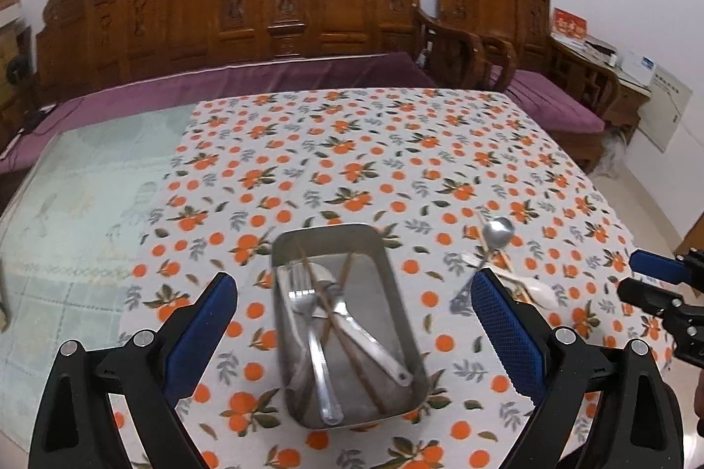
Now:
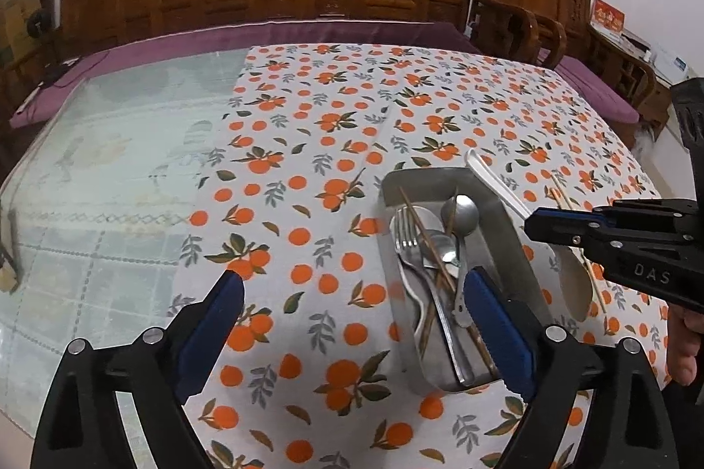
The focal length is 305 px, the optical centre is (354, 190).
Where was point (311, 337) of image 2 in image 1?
[219, 372]
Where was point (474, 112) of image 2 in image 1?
[398, 154]
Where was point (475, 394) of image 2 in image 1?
[361, 432]
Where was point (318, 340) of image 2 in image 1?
[224, 375]
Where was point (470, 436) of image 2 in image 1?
[355, 468]
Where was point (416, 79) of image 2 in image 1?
[344, 125]
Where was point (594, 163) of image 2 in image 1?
[531, 191]
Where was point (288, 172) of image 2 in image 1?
[210, 229]
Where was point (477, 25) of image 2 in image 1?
[430, 52]
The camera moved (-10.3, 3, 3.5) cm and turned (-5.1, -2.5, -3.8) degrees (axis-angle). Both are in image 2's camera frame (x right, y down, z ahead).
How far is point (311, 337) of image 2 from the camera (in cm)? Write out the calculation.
Same point in image 1: (219, 372)
Lens distortion: too large to triangulate
Depth ~ 23.5 cm
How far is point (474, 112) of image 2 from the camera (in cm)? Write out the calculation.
Same point in image 1: (398, 154)
Lens distortion: too large to triangulate
Depth ~ 49.0 cm
